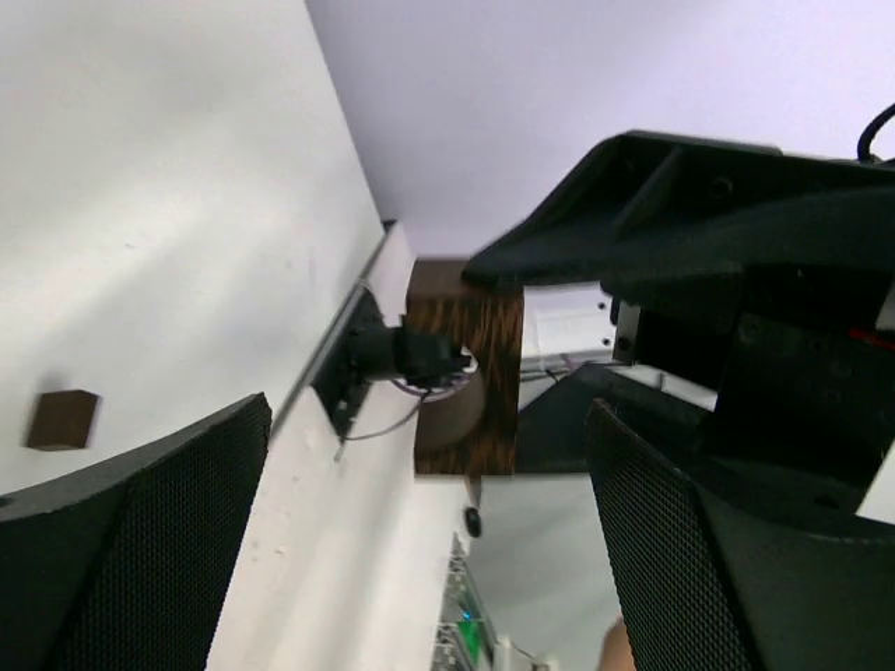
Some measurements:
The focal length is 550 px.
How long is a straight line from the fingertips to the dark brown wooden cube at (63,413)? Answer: Distance is 23.9cm.
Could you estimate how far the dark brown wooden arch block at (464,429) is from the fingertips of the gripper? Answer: My estimate: 1.5cm.
